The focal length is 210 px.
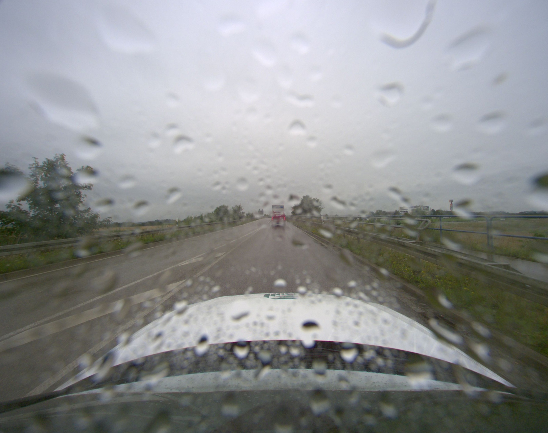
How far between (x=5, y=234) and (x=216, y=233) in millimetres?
11463

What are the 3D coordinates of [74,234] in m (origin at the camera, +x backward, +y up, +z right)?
(-10.61, -1.01, -10.51)

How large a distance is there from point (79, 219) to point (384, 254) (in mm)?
16497

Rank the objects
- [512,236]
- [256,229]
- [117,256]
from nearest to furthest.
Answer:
1. [512,236]
2. [117,256]
3. [256,229]

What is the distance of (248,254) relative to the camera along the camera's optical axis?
7980mm

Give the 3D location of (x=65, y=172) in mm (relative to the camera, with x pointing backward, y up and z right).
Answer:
(-10720, 2224, -11106)

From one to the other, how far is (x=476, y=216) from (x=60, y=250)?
15.5 meters

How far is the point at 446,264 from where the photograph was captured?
3861 mm

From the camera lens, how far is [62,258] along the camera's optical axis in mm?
7289

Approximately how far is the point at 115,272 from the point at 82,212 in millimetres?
8973

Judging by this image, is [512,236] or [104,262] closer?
[512,236]

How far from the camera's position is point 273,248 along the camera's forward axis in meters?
9.49

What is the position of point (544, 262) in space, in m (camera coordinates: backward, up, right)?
(-5.32, -1.20, 6.92)

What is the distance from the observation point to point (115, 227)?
13.6 m

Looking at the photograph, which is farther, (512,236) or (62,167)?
(62,167)

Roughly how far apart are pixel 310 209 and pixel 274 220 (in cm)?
2932

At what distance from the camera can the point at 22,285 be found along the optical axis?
6206mm

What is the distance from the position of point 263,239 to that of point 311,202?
1695 inches

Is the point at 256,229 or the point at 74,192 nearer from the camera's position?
the point at 74,192

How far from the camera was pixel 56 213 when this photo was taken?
1033cm

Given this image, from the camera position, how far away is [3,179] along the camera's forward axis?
962 centimetres

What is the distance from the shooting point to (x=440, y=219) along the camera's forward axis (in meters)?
8.87

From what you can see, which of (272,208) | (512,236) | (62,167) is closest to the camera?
(512,236)
